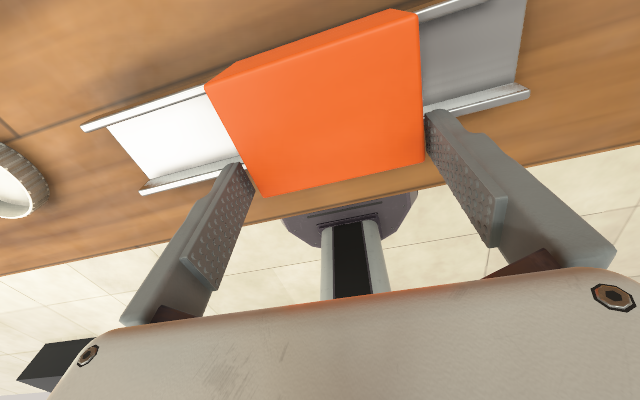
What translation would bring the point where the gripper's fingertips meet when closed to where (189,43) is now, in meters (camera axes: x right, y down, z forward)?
(-0.086, -0.072, 0.015)

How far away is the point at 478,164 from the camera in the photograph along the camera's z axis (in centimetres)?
8.6

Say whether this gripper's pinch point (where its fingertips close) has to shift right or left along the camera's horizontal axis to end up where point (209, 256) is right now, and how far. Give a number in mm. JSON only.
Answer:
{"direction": "left", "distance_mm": 50}

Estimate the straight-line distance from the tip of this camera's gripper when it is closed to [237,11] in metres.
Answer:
0.099

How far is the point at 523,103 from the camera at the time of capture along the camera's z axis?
176 millimetres

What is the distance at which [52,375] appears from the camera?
200.6 cm

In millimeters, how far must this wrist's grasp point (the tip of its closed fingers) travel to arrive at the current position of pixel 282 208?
109

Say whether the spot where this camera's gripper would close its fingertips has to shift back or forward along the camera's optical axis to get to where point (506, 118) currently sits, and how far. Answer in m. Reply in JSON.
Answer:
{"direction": "forward", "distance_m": 0.038}

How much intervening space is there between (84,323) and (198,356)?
9.409 ft

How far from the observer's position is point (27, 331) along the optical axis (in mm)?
2152

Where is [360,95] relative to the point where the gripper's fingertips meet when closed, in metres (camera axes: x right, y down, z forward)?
(0.011, -0.020, -0.034)

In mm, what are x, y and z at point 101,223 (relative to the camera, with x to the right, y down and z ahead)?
(-219, 24, 259)

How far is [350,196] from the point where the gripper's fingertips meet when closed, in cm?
9.0

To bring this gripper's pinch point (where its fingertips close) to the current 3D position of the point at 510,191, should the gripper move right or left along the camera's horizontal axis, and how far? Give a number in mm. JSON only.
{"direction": "right", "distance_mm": 47}

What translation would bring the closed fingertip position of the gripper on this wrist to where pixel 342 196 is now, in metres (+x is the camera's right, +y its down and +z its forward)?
(0.014, 0.022, 0.085)

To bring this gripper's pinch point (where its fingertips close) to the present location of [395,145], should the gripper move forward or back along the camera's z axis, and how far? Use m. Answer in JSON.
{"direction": "back", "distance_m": 0.020}

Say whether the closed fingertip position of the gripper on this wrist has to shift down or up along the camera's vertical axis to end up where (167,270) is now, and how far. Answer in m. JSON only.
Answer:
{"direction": "down", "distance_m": 0.049}

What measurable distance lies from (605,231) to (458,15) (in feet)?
5.850

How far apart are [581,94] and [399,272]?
1473 millimetres

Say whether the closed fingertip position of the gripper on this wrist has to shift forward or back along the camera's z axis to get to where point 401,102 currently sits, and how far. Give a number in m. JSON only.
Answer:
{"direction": "back", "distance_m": 0.033}
